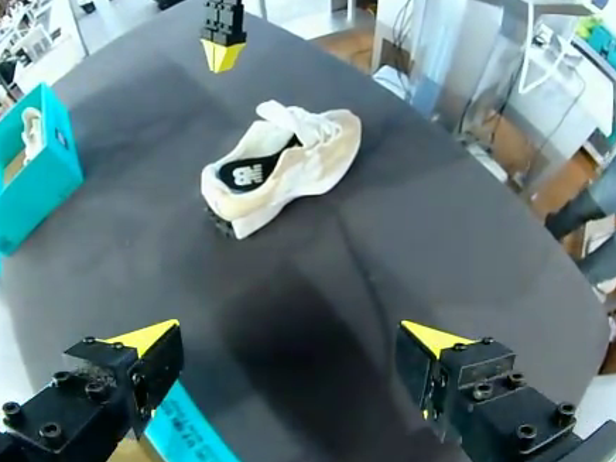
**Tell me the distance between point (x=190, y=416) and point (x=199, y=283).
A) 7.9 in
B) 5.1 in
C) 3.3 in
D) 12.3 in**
A

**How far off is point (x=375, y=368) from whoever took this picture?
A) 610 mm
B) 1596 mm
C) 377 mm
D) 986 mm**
C

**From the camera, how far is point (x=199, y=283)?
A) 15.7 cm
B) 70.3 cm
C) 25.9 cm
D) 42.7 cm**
D

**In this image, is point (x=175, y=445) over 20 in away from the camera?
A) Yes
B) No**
B

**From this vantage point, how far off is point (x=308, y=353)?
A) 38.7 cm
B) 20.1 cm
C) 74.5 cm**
A

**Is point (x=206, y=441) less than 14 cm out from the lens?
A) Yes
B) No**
B

